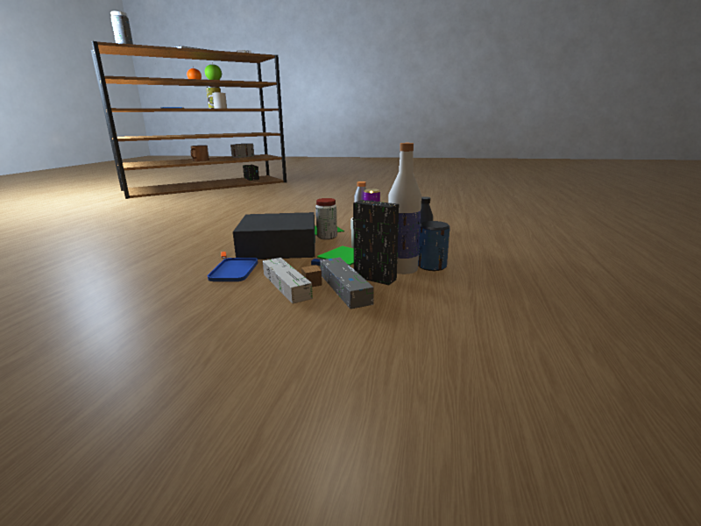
The box located at <376, 240> — depth, in inches? Roughly is fine. Leave out the unit.
Answer:
34
Need the closer of the spot at pixel <276, 267> and the spot at pixel <346, 408> to the camera.
Answer:
spot at pixel <346, 408>
closest to cam between the bottle located at <407, 211> and the spot at pixel <283, 236>?
Answer:
bottle located at <407, 211>
I need to know if the tray located at <233, 269> is closer than 20 in to the camera.
Answer:
nope
Does the spot at pixel <330, 206> fall at a range of less than 90 in from the camera?
Answer:
yep
camera to the spot at pixel <367, 229> distance pls
Measure in inches. Roughly is fine. Leave out the unit.
Answer:
34
depth from camera for the spot at pixel <52, 374>
Measure in inches. Roughly is fine. Leave out the unit.
Answer:
23
